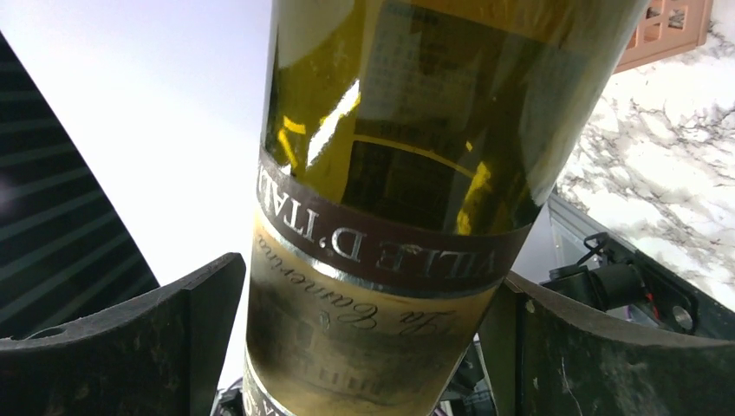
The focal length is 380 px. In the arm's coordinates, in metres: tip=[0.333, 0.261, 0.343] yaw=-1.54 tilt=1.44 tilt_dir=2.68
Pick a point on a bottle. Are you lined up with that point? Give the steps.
Bottle: at (435, 94)
Spot straight below the gripper: right of the picture
Offset right in the picture ≈ -0.058 m
Offset up in the picture ≈ 0.061 m
Picture right, in the arm's axes = (cos(yaw), sin(yaw)) = (cos(-1.54), sin(-1.54)) = (0.031, -1.000)
Picture up, in the arm's axes = (-sin(yaw), cos(yaw)) = (1.000, 0.031)
Move = offset right * picture right + offset up * picture up = -0.058 * (0.031, -1.000) + 0.061 * (1.000, 0.031) = (0.059, 0.060) m
New position = tip + move = (0.333, 0.261) + (0.059, 0.060) = (0.392, 0.321) m
Distance to move = sqrt(0.059^2 + 0.060^2) = 0.084 m
Lined up (within 0.02 m)? 0.084 >= 0.02, so no
